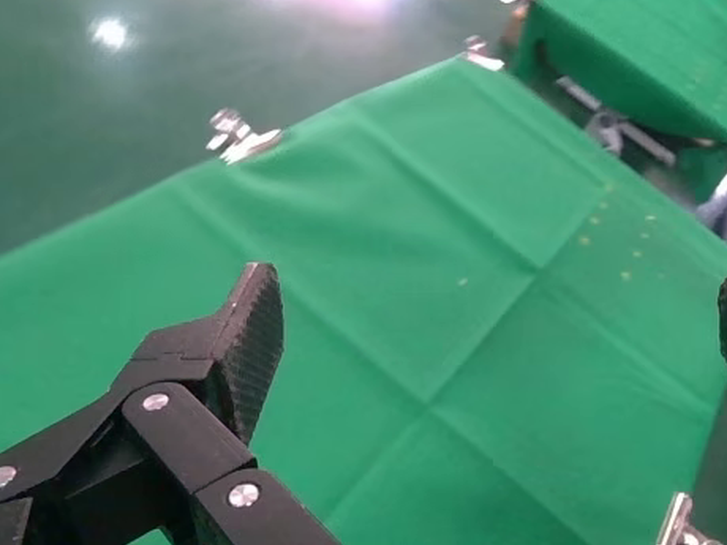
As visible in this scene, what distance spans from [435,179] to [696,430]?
43.2 centimetres

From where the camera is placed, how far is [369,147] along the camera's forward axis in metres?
0.84

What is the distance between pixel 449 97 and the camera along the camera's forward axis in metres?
0.99

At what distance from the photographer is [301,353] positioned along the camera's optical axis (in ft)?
2.04

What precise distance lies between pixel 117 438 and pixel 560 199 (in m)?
0.89

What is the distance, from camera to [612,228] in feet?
3.10

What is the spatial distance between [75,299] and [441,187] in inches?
17.26

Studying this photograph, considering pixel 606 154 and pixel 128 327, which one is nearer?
pixel 128 327

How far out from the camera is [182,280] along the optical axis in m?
0.62

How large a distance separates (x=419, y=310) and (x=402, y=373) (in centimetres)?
8.1

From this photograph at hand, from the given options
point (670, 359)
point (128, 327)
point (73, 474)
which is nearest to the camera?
point (73, 474)

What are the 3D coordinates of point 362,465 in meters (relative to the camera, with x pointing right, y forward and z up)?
(0.002, 0.579, -0.159)

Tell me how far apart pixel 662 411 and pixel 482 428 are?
257mm

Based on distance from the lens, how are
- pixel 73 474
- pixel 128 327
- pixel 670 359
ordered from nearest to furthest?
pixel 73 474, pixel 128 327, pixel 670 359

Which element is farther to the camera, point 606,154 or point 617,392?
point 606,154

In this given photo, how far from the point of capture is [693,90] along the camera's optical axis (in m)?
1.47

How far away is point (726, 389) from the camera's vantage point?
83.0 centimetres

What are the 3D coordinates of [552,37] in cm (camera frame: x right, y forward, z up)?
(42.8, 149.7, 53.4)

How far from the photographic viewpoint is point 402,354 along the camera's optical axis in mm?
665

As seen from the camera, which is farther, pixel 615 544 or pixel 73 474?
pixel 615 544

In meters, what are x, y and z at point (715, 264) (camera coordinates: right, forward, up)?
(0.547, 1.007, 0.011)

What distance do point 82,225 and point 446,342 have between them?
0.35m

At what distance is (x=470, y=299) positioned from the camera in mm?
746
